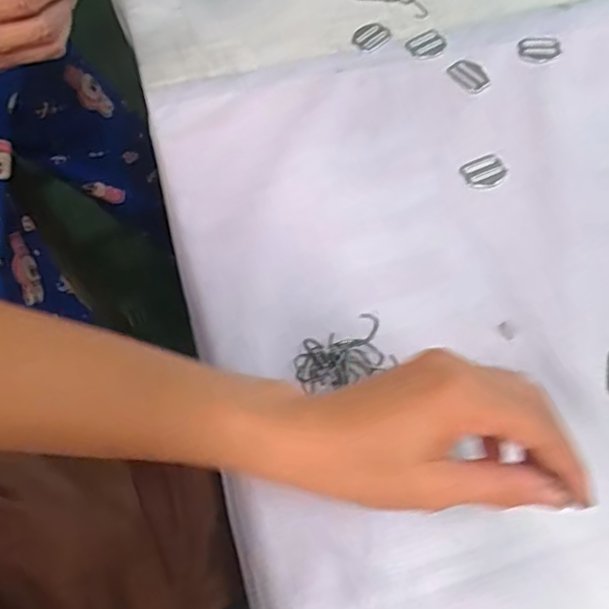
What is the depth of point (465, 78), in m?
0.480
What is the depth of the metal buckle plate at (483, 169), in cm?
44.8
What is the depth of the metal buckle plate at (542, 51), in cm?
49.6
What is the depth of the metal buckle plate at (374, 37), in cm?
49.7
